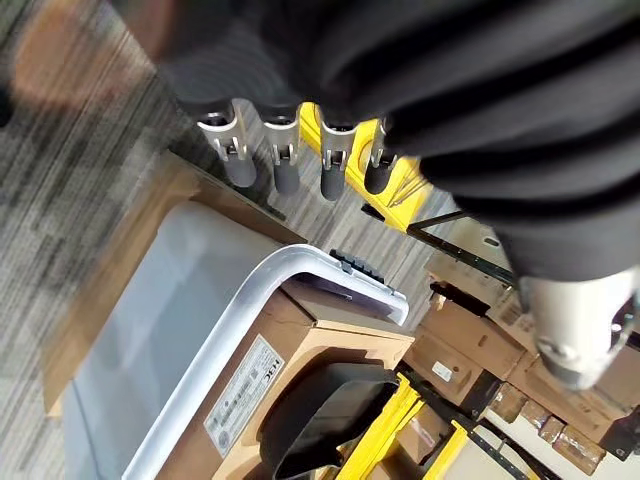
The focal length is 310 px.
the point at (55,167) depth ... 572 millimetres
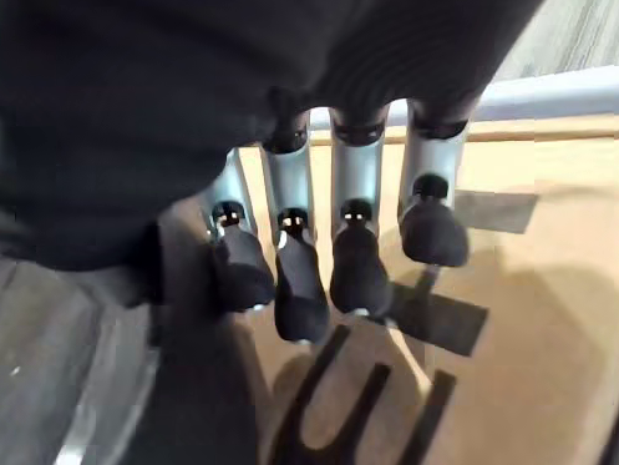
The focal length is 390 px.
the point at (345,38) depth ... 73 millimetres
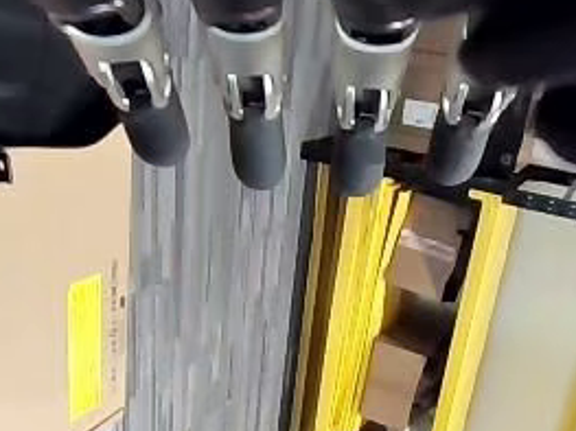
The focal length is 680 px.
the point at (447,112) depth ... 164 millimetres
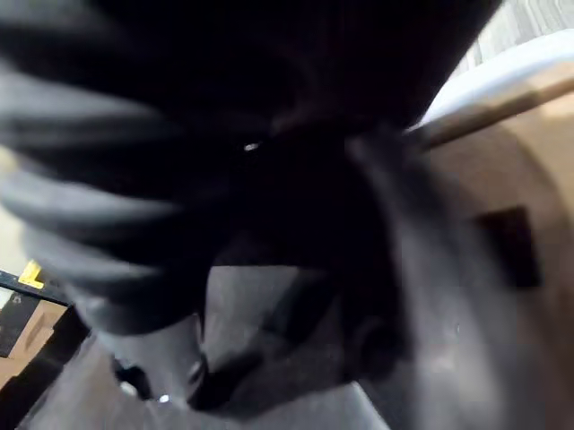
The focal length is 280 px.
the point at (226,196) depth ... 68 millimetres
